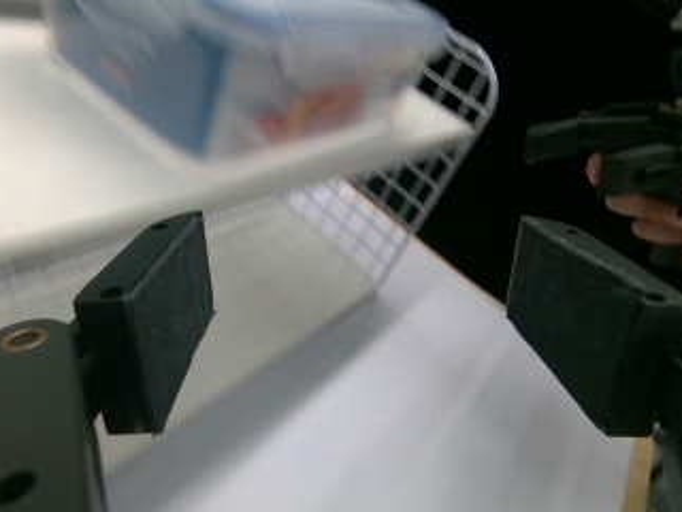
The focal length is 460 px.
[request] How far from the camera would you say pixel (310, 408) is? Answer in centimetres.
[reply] Close to 36.7 cm.
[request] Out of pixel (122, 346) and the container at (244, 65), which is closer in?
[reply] Should be pixel (122, 346).
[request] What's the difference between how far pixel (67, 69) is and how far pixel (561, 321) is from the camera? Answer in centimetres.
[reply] Roughly 14.0 cm.
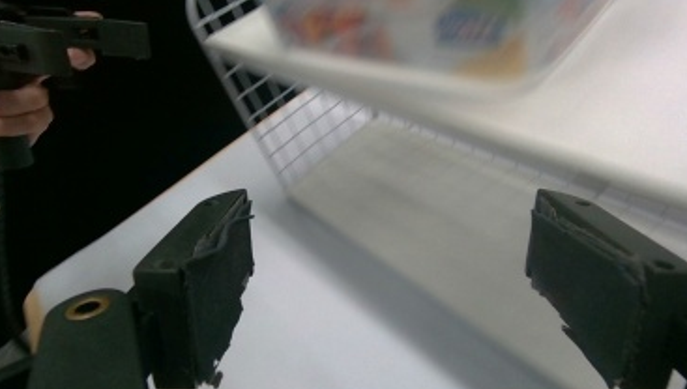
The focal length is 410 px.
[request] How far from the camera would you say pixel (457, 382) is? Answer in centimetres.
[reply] Close to 29.4 cm.
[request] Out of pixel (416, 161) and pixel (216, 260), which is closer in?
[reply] Should be pixel (216, 260).
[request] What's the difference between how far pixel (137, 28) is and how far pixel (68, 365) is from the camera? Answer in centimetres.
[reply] Roughly 23.0 cm.
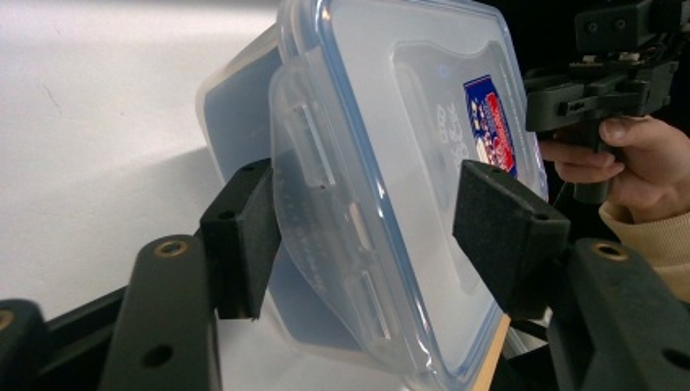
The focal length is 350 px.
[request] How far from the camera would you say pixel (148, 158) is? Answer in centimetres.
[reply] Close to 13.7 cm.
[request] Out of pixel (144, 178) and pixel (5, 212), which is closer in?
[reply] Should be pixel (5, 212).
